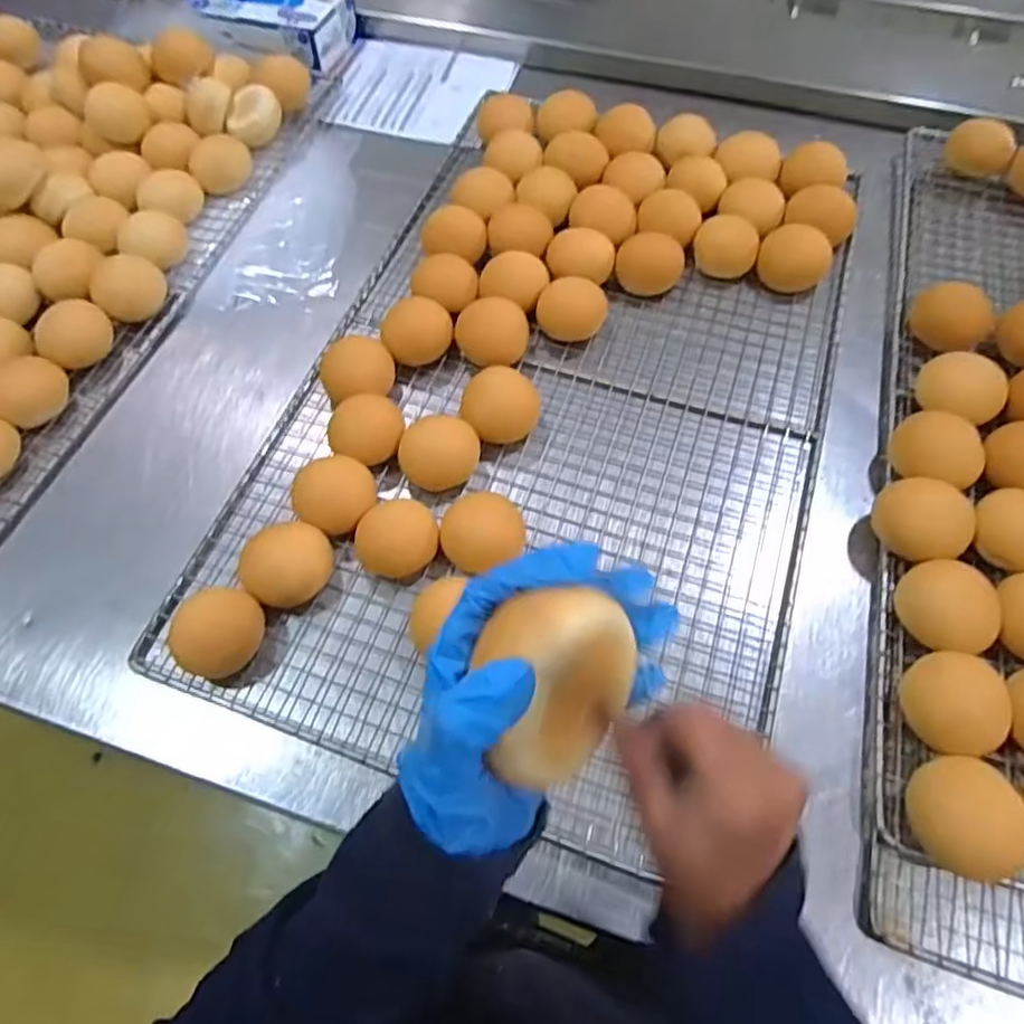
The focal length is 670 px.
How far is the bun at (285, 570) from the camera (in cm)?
60.6
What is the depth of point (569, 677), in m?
0.223
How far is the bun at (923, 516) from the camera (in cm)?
60.8
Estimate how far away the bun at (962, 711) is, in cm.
53.1
